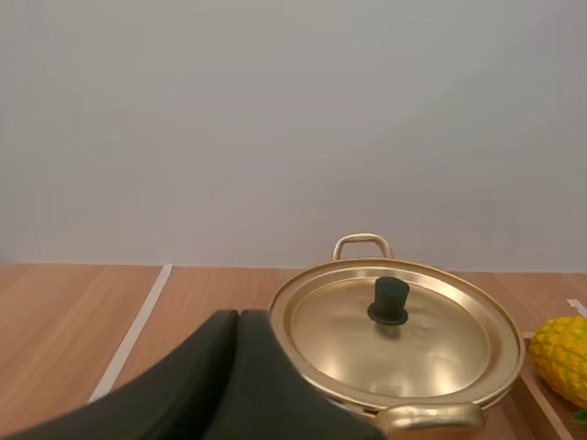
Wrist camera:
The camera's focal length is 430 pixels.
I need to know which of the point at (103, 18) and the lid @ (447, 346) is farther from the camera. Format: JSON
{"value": "point at (103, 18)"}
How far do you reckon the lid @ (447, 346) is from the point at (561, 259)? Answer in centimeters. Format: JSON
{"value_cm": 31.9}
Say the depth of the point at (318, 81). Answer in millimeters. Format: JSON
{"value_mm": 429}
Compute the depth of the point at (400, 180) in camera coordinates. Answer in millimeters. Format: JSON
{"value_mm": 467}
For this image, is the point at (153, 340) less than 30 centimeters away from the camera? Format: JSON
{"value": false}
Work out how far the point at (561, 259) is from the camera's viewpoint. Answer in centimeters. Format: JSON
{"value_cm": 50.1}
